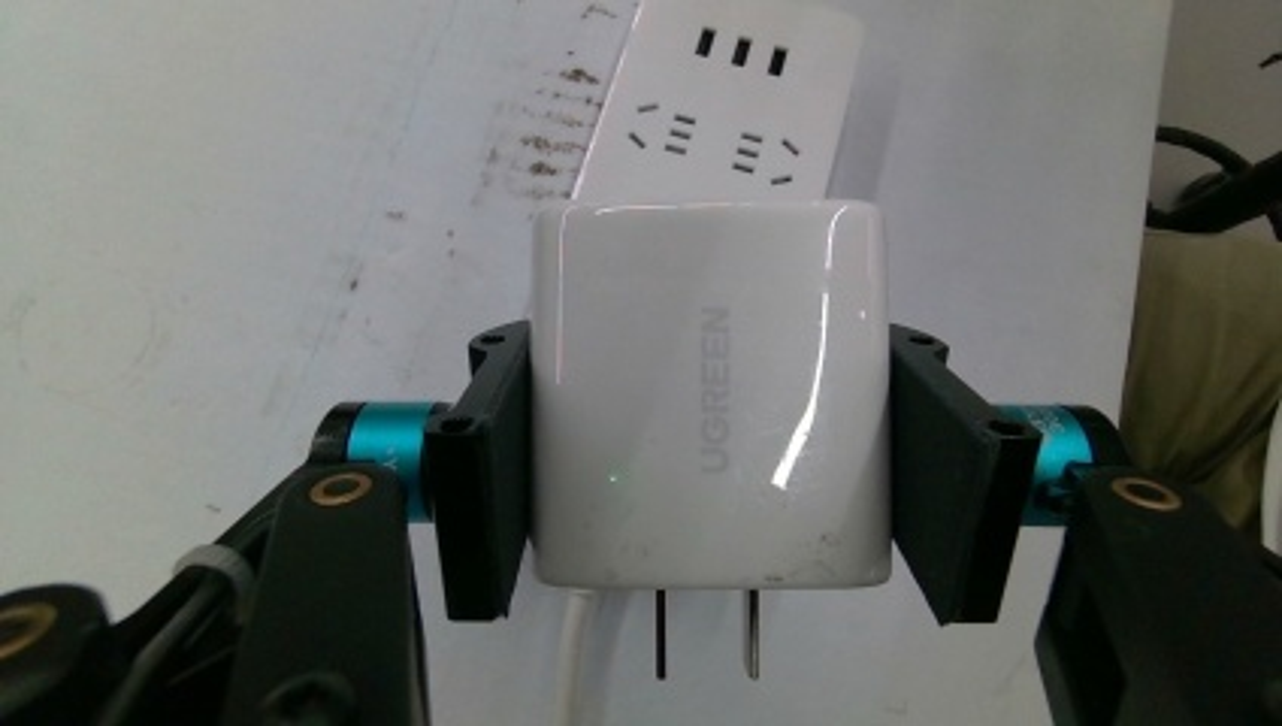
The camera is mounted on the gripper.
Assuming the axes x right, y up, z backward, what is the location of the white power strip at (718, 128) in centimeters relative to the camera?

(2.8, 8.6, -23.9)

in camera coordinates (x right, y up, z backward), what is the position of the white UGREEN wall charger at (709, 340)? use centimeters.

(0.9, 0.3, -9.2)

